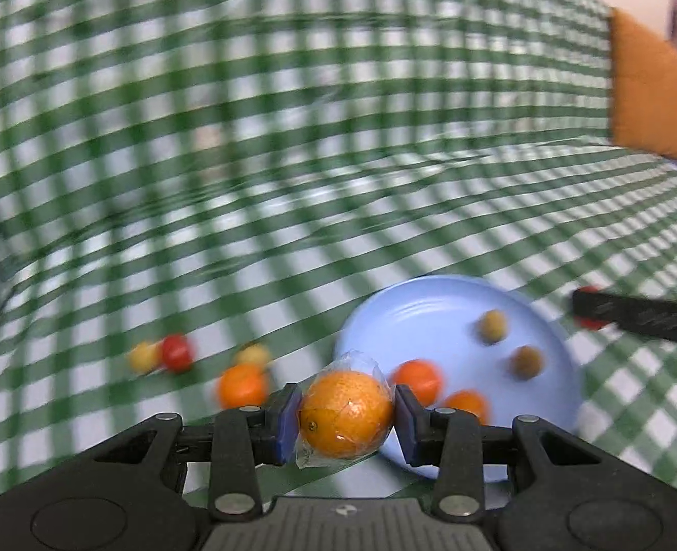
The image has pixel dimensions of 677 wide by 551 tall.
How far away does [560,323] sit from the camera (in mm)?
339

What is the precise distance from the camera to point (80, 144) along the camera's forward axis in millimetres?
392

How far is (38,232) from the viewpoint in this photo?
0.40 metres

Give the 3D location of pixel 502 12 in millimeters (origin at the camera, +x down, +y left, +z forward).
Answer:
(-533, -318, 575)

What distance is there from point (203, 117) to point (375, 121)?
0.889ft

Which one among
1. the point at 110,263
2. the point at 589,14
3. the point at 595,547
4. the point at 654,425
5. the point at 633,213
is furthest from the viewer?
the point at 589,14

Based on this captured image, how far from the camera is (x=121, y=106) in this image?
0.40 m

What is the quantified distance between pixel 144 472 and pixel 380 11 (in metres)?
0.64

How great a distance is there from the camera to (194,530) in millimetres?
48

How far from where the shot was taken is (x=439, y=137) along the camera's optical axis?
64.3 centimetres

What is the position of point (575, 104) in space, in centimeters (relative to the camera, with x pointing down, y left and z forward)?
(-43.4, -57.8, 73.9)

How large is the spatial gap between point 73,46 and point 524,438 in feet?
1.90

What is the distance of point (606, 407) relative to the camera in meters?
0.26

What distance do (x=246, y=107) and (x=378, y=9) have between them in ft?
0.87

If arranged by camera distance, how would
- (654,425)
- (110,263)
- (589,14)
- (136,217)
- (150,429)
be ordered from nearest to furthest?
1. (150,429)
2. (654,425)
3. (110,263)
4. (136,217)
5. (589,14)

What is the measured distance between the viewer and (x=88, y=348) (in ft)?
1.01

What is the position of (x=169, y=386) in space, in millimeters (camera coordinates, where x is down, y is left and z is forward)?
(91, 142, 287)

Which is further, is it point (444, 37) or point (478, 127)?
point (478, 127)

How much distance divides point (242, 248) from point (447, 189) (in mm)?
301

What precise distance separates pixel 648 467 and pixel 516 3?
82.5 cm

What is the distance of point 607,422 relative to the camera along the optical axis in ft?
0.80

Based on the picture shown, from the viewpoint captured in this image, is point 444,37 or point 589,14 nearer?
point 444,37

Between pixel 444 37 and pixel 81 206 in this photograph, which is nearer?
pixel 81 206
